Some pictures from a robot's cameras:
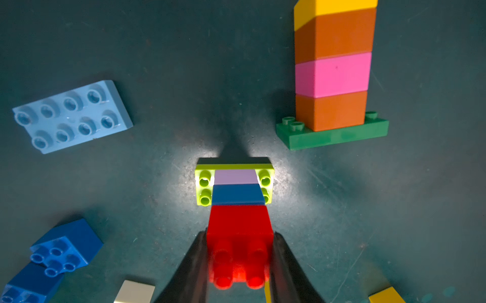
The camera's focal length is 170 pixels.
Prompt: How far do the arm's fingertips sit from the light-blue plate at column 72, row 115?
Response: 13.2 cm

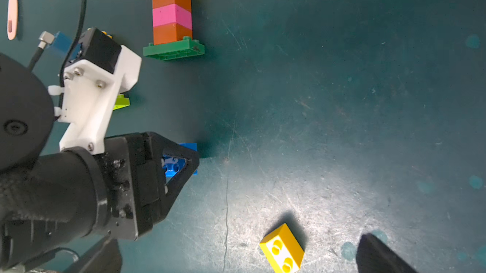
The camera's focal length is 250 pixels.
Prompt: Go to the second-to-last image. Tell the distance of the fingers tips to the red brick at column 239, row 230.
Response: 2.5 cm

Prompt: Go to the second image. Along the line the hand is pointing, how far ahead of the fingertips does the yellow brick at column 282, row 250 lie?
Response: 8.7 cm

